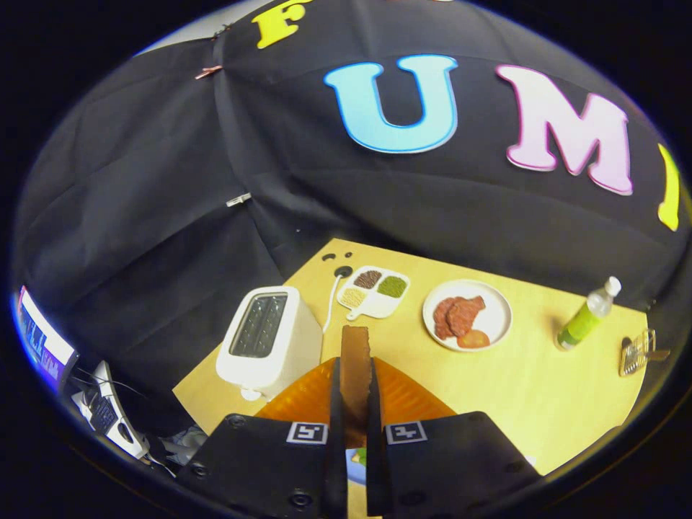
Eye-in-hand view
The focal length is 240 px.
Which object, the surface at <472, 215> or the surface at <227, 284>, has more distance to the camera? Answer in a sentence.
=> Seen from the camera, of the surface at <472, 215> and the surface at <227, 284> the further one is the surface at <227, 284>.
what's the real distance the surface at <293, 290> to the surface at <497, 417>
Answer in a sentence.
=> The distance from the surface at <293, 290> to the surface at <497, 417> is 48.1 cm.
camera to the surface at <244, 377> longer than camera to the surface at <293, 290>?
=> no
Depth reading at the surface at <497, 417>? Answer in a sentence.
=> The range from the camera to the surface at <497, 417> is 26.0 cm.
Roughly how far is the surface at <233, 388> from the surface at <227, 284> in the actual scene? Answer in a sentence.
=> Between the surface at <233, 388> and the surface at <227, 284>, the distance is 62.2 cm.
The surface at <431, 189> — depth? Answer in a sentence.
=> The camera sees the surface at <431, 189> at a depth of 55.5 cm.
From where this photo was taken, how far away is the surface at <233, 388>? Answer in a sentence.
=> The distance from the camera to the surface at <233, 388> comes out to 42.5 cm.
